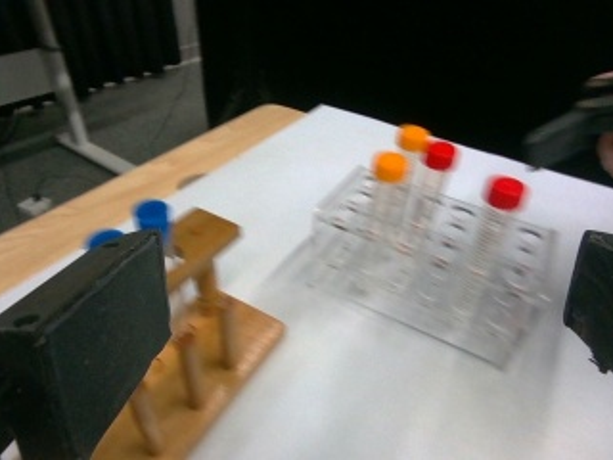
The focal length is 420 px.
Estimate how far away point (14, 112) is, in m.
1.763
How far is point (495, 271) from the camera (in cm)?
25.8
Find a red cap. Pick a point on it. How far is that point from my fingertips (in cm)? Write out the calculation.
Where the fingertips would meet: at (365, 254), depth ≈ 11.2 cm
Red cap: at (506, 188), depth ≈ 22.4 cm
Ahead = object depth - fingertip depth = 22.4 - 11.2 = 11.2 cm
Right of the fingertips ≈ 8.7 cm
Down from the fingertips ≈ -2.9 cm
Straight-line distance = sqrt(ahead^2 + right^2 + down^2) = sqrt(11.2^2 + 8.7^2 + (-2.9)^2) = 14.5 cm
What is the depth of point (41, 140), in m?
1.668
